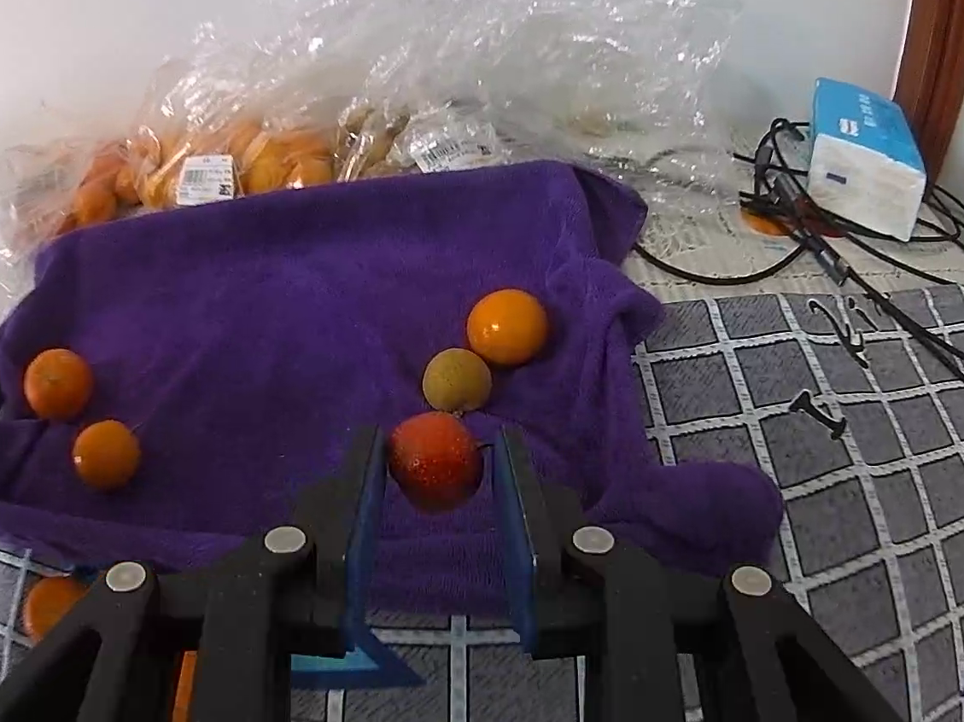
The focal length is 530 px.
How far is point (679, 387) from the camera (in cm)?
21.4
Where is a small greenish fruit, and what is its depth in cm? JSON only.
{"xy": [456, 381], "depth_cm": 20.4}
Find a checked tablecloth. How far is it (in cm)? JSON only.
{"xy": [813, 462], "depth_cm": 17.1}
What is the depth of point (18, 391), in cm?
22.4
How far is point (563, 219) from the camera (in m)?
0.254
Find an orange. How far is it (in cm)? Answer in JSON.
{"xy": [507, 325], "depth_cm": 21.3}
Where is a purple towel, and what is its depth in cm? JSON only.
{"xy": [292, 317], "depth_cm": 26.4}
